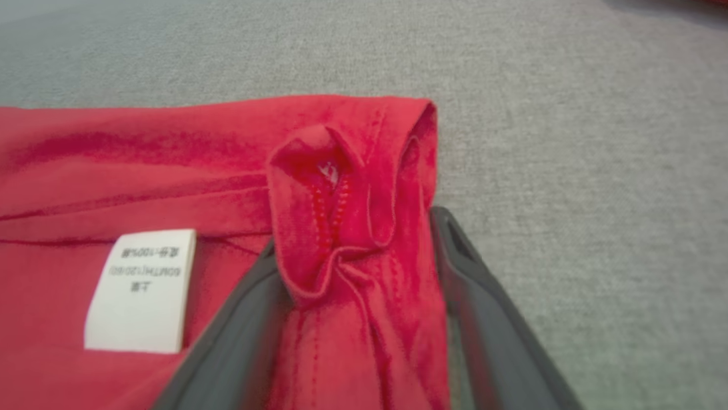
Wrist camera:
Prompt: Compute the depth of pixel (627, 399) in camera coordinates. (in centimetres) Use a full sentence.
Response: The range from the camera to pixel (627, 399) is 7.0 centimeters.

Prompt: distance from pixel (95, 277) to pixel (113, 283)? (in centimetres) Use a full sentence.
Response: Taking depth into account, pixel (95, 277) and pixel (113, 283) are 1.7 centimeters apart.

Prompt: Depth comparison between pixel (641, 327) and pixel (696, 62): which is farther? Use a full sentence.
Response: Comparing how far pixel (641, 327) and pixel (696, 62) are from the camera, the farther is pixel (696, 62).

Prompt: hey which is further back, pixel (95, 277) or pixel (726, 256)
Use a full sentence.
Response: Of pixel (95, 277) and pixel (726, 256), the one sitting further away is pixel (95, 277).

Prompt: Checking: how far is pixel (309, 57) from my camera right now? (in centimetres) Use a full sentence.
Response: By my estimate, pixel (309, 57) is 15.5 centimeters from the camera.

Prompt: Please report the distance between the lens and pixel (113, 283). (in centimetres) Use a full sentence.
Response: The estimated depth of pixel (113, 283) from the camera is 9.1 centimeters.

